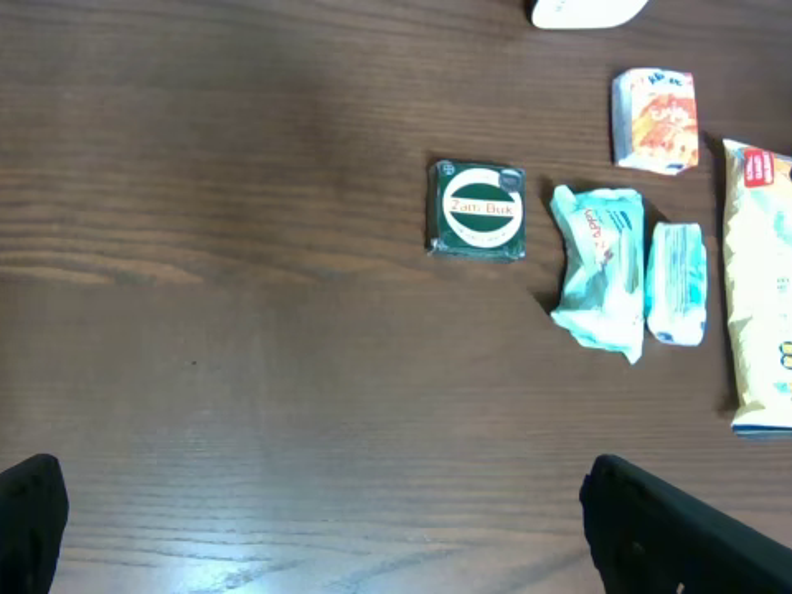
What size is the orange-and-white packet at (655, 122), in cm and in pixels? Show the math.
Real size: about 7.8 cm
Edge pixels: (655, 70), (655, 172)
Size in pixels = 172 - 70 = 102 px
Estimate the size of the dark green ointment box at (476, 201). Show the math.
Real size: about 6.7 cm
Edge pixels: (475, 257), (478, 163)
Size in pixels = sqrt((478 - 475)^2 + (257 - 163)^2) = 94 px
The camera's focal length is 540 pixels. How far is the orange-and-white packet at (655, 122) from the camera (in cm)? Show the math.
Distance from the camera = focal length * real size / size in pixels = 540 * 7.8 / 102 = 41.3 cm
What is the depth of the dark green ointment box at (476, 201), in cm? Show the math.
Distance from the camera = focal length * real size / size in pixels = 540 * 6.7 / 94 = 38.5 cm
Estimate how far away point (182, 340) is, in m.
0.359
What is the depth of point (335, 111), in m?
0.396
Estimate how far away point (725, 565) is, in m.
0.063
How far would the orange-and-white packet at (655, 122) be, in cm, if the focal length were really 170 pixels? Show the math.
Distance from the camera = focal length * real size / size in pixels = 170 * 7.8 / 102 = 13.0 cm
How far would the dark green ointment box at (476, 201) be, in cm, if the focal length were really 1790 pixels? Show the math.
Distance from the camera = focal length * real size / size in pixels = 1790 * 6.7 / 94 = 127.6 cm
